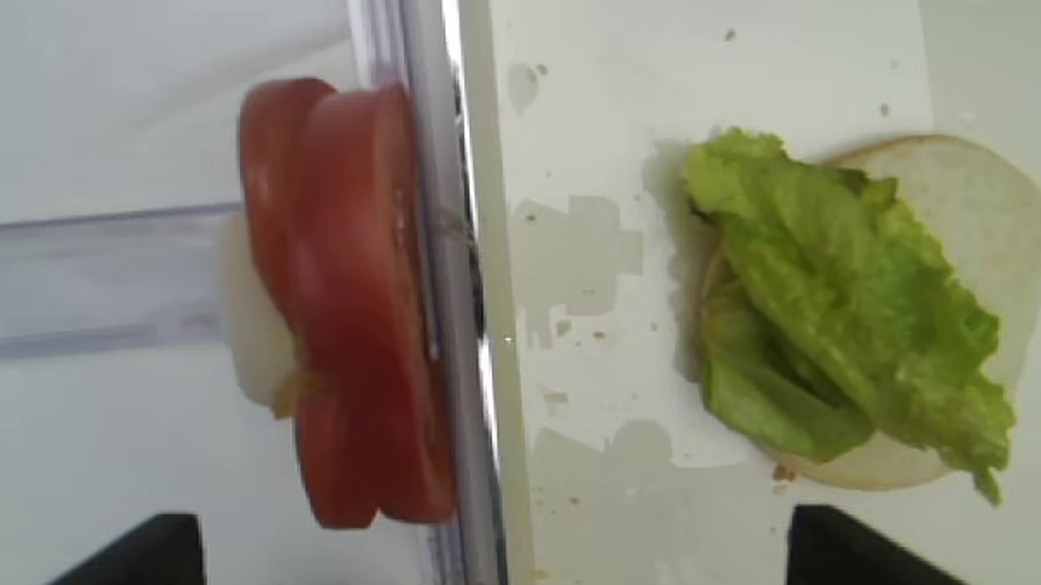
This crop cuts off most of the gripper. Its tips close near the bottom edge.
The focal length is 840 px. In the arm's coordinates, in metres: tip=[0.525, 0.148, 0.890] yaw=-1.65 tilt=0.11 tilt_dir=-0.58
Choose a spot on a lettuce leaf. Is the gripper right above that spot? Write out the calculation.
Lettuce leaf: pixel (851, 309)
Where the gripper would land: (469, 368)
Error right in the image ≈ 0.080 m
Error up in the image ≈ 0.023 m
Image right, in the arm's axes = (cos(yaw), sin(yaw)) = (cos(-1.65), sin(-1.65)) = (-0.079, -0.997)
Image up, in the arm's axes = (-sin(yaw), cos(yaw)) = (0.997, -0.079)
Move = error right × image right + error up × image up = 0.080 × (-0.079, -0.997) + 0.023 × (0.997, -0.079) = (0.017, -0.082) m
Goal = tip + move = (0.525, 0.148) + (0.017, -0.082) = (0.542, 0.066) m
Length of the move = √(0.017² + (-0.082)²) = 0.084 m
Lined up (within 0.02 m)? 0.084 ≥ 0.02, so no
